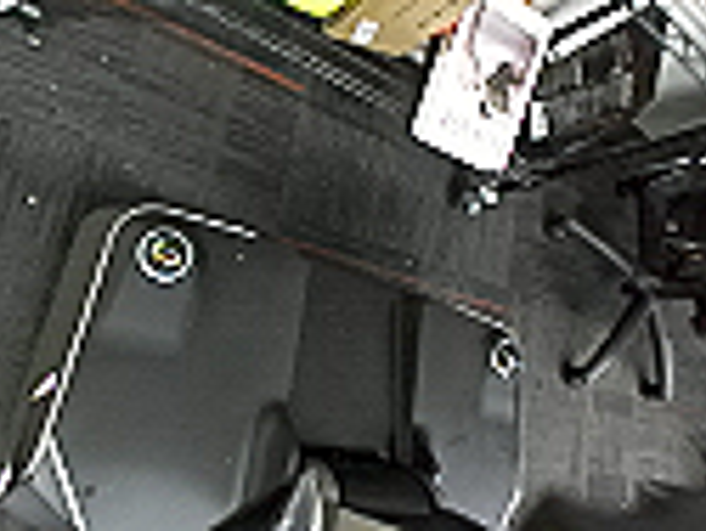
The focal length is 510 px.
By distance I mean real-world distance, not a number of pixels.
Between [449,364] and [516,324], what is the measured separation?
1.953 ft

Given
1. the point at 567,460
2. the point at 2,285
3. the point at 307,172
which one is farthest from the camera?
the point at 567,460

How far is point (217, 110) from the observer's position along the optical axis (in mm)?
890

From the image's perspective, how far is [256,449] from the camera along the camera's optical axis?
0.544m

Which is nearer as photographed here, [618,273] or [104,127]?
[104,127]

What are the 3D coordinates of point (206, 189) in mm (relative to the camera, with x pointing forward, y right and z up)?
(863, -244, 127)

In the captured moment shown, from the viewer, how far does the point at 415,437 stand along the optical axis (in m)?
0.673

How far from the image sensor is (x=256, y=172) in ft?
3.020

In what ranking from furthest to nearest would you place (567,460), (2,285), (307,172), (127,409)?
(567,460) > (307,172) > (2,285) > (127,409)

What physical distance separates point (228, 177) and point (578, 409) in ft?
3.681

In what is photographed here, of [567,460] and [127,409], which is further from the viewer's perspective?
[567,460]

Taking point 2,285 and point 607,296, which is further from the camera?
point 607,296

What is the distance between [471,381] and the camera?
76.2 cm

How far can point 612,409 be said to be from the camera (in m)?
1.465

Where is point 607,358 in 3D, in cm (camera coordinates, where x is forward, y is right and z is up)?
(128.4, 66.5, -24.4)

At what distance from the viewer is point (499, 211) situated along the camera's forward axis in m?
1.280

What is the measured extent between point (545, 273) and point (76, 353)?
1176mm

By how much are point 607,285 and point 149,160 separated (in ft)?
4.353

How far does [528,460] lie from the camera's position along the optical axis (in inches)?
48.54

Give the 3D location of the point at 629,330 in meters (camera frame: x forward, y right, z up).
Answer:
(1.285, 0.726, -0.170)

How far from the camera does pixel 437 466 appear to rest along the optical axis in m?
0.656

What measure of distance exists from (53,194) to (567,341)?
124.6 cm

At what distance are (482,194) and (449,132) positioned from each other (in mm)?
323
